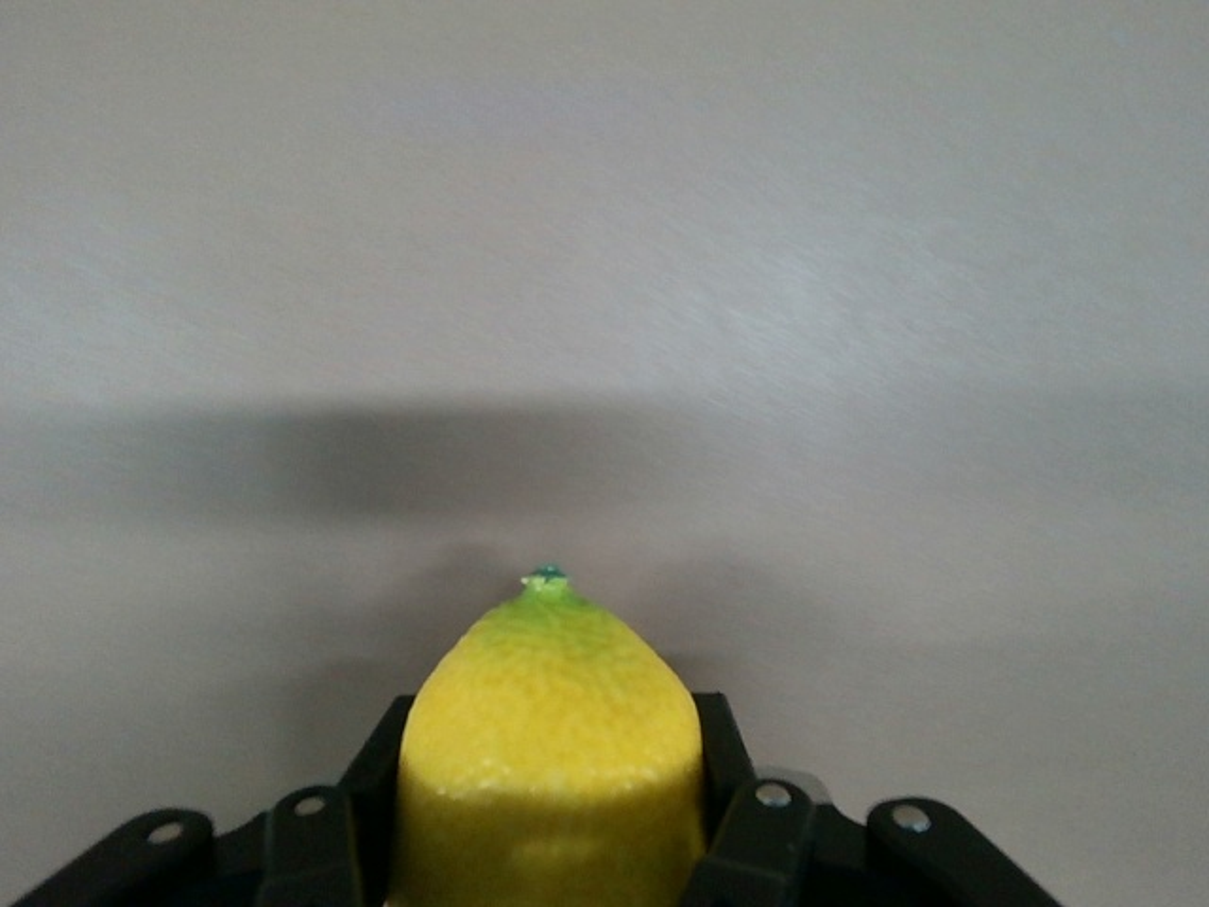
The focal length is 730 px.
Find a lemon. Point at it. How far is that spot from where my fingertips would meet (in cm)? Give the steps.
Where the fingertips would meet: at (560, 722), depth ≈ 16.4 cm
Lemon: at (552, 770), depth ≈ 10.5 cm
Ahead = object depth − fingertip depth = 10.5 − 16.4 = -5.9 cm
Right of the fingertips ≈ 0.3 cm
Down from the fingertips ≈ -1.5 cm
Total distance = √(ahead² + right² + down²) = √((-5.9)² + 0.3² + (-1.5)²) = 6.1 cm
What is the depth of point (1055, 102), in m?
0.18
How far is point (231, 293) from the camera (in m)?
0.18
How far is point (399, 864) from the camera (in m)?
0.11
